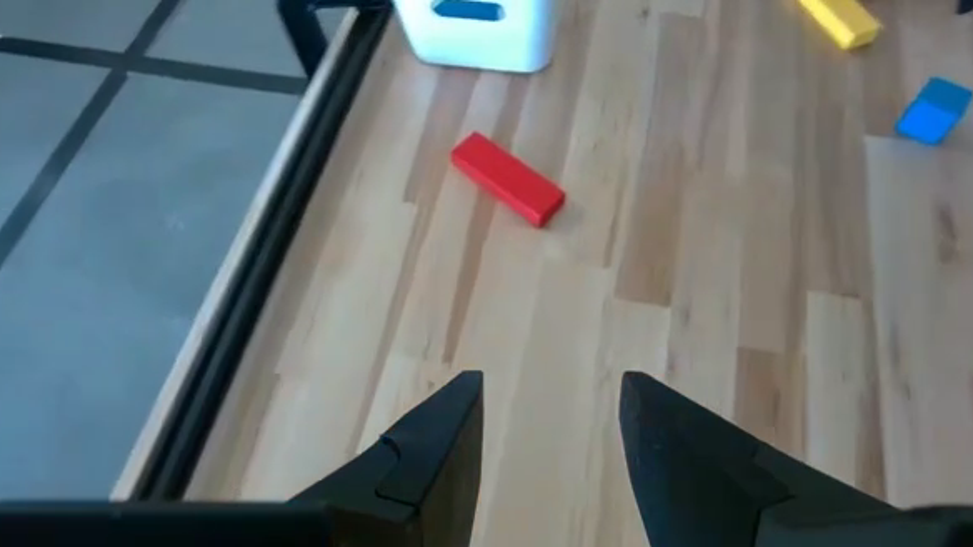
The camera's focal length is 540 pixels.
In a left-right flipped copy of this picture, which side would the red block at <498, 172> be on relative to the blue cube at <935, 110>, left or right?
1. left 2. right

2

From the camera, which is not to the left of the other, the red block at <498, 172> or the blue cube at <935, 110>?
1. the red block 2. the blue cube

2

